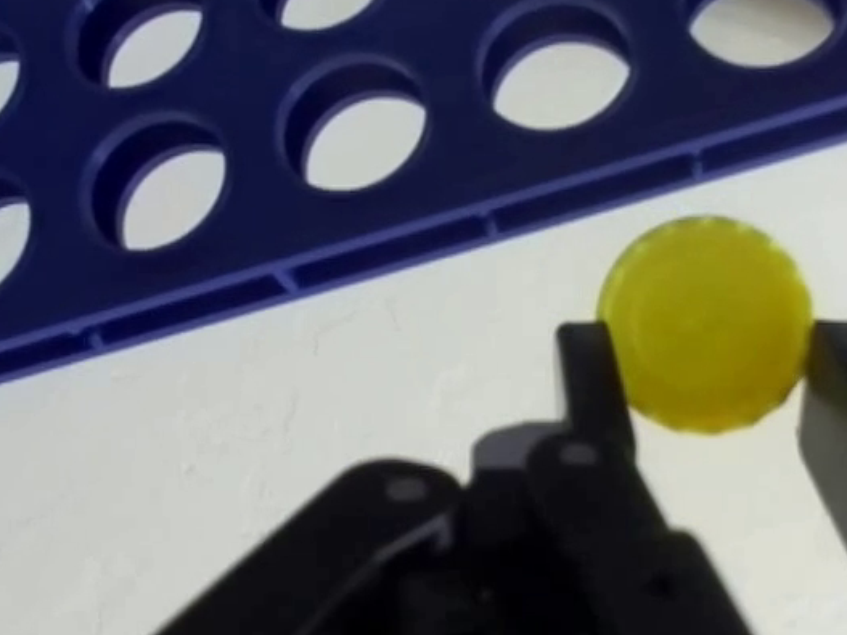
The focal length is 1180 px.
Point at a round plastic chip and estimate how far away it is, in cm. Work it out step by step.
Pixel: (707, 299)
Edges: (674, 222), (747, 425)
Apparent span = sqrt((747 - 674)^2 + (425 - 222)^2) = 216 px
Real span ≈ 3.0 cm
Distance = focal length * real span / apparent span = 1180 * 3.0 / 216 = 16.4 cm
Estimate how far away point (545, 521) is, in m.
0.115
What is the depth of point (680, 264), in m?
0.166
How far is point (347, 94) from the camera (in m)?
0.207
